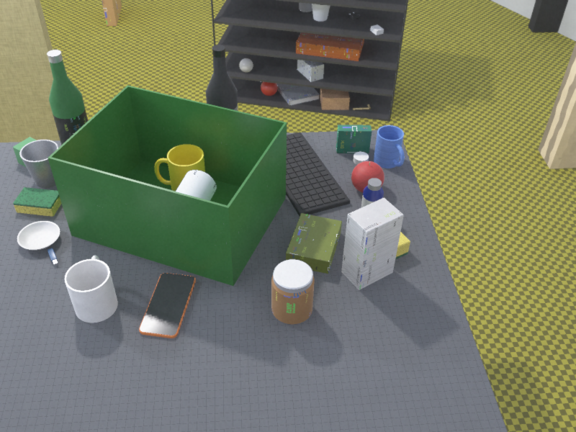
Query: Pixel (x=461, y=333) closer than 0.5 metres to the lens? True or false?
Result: False
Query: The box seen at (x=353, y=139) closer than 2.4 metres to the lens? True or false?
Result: True
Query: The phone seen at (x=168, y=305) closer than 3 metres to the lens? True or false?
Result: True
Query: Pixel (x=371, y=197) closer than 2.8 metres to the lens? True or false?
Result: True
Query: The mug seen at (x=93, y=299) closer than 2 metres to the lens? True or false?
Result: True
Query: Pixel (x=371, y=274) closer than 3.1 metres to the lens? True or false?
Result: True
